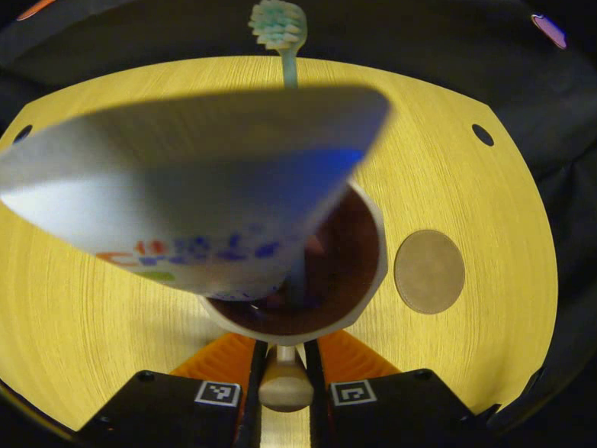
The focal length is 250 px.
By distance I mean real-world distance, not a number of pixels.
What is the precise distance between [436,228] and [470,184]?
129mm

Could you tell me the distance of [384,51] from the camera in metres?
0.313

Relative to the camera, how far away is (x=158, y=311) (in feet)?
0.678

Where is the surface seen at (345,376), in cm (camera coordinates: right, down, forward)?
(1.9, 6.9, 7.8)

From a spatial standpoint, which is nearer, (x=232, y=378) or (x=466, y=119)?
(x=232, y=378)

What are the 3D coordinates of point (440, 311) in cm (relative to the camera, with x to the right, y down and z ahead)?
(17.9, 12.5, 25.0)

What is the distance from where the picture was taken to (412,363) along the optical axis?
0.227 m

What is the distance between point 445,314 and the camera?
0.250 meters

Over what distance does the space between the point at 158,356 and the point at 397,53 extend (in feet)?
2.049

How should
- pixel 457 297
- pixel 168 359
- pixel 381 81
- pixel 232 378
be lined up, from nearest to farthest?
pixel 232 378
pixel 168 359
pixel 457 297
pixel 381 81

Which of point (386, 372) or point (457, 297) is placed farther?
point (457, 297)

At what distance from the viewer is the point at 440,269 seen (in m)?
0.266

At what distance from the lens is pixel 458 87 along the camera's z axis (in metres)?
0.362

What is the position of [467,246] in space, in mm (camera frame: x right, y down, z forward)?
(239, 37, 282)

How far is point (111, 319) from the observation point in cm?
19.2

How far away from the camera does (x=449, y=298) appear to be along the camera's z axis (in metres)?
0.257

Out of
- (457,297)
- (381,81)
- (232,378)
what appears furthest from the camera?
(381,81)

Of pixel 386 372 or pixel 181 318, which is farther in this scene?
pixel 181 318

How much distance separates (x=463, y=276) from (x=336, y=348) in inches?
10.50

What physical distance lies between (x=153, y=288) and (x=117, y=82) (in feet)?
1.315

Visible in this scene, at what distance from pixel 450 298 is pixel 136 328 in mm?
376

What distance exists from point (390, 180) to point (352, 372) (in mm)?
265

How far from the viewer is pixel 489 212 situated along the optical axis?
308 mm
